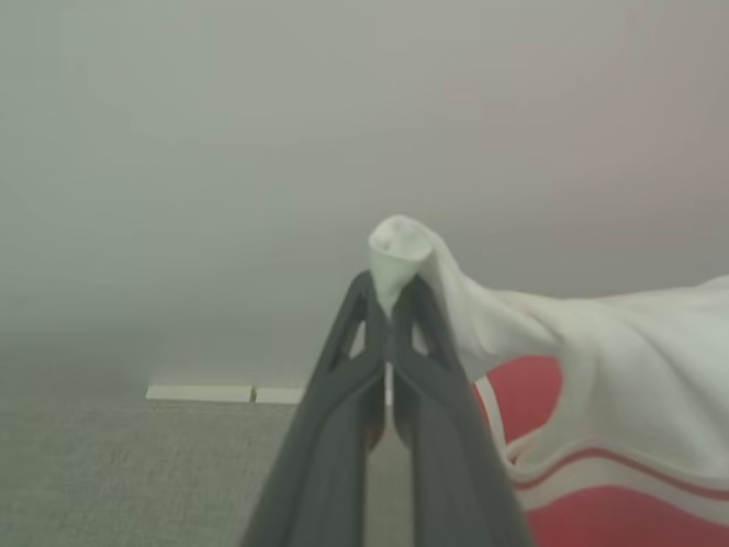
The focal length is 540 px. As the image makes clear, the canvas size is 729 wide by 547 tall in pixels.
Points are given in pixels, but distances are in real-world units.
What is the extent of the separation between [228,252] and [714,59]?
1.069ft

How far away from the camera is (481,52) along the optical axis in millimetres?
280

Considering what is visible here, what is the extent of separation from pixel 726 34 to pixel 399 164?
7.47 inches

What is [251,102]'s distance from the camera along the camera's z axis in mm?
319

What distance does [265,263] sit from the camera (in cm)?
39.8

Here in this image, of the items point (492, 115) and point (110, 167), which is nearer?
point (492, 115)

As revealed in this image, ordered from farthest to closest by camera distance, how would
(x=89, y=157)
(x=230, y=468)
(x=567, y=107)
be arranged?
(x=89, y=157)
(x=567, y=107)
(x=230, y=468)

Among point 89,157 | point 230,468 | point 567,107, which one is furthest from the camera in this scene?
point 89,157

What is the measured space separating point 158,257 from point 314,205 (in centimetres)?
13.1

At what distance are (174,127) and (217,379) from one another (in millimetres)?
230

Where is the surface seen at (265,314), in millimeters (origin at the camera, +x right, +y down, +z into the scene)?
(-77, 31, 430)

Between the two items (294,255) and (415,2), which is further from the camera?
(294,255)

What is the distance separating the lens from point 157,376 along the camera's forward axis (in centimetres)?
48.3

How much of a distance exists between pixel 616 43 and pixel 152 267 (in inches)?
13.59

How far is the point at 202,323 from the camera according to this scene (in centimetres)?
44.3

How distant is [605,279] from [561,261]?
36mm

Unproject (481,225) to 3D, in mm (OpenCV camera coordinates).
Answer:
(77, -32, 351)

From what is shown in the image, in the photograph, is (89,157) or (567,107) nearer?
(567,107)

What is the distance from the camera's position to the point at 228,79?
31.2 cm

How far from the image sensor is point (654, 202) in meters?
0.322

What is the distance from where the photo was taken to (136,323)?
1.476 feet

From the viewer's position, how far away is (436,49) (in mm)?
283

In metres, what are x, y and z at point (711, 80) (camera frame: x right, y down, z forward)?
(0.187, -0.104, 0.270)
